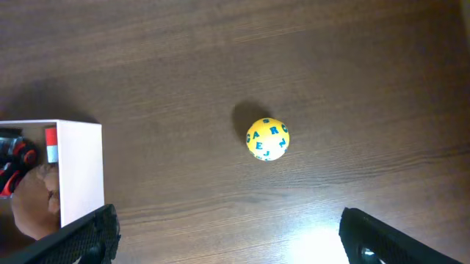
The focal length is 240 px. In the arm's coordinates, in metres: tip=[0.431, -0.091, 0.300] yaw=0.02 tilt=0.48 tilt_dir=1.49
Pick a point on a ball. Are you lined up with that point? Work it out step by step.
Ball: at (268, 138)
Going straight down, the gripper lands at: (224, 161)
Gap right in the image ~ 0.063 m
Gap up in the image ~ 0.037 m
Image right, in the arm's axes = (cos(yaw), sin(yaw)) = (cos(0.02), sin(0.02)) = (1.000, 0.020)
Image up, in the arm's axes = (-sin(yaw), cos(yaw)) = (-0.020, 1.000)
Move = gap right * image right + gap up * image up = 0.063 * (1.000, 0.020) + 0.037 * (-0.020, 1.000) = (0.062, 0.038) m
New position = tip + move = (0.431, -0.091) + (0.062, 0.038) = (0.493, -0.053) m
Distance to move = sqrt(0.062**2 + 0.038**2) = 0.073 m
Lined up (within 0.02 m)? 0.073 >= 0.02, so no
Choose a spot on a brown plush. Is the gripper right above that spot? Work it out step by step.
Brown plush: at (34, 199)
Going straight down, the gripper lands at: (224, 161)
Gap right in the image ~ -0.259 m
Gap up in the image ~ -0.047 m
Image right, in the arm's axes = (cos(yaw), sin(yaw)) = (cos(0.02), sin(0.02)) = (1.000, 0.020)
Image up, in the arm's axes = (-sin(yaw), cos(yaw)) = (-0.020, 1.000)
Move = gap right * image right + gap up * image up = -0.259 * (1.000, 0.020) + (-0.047) * (-0.020, 1.000) = (-0.258, -0.052) m
New position = tip + move = (0.431, -0.091) + (-0.258, -0.052) = (0.173, -0.143) m
Distance to move = sqrt((-0.258)**2 + (-0.052)**2) = 0.263 m
Lined up (within 0.02 m)? 0.263 >= 0.02, so no
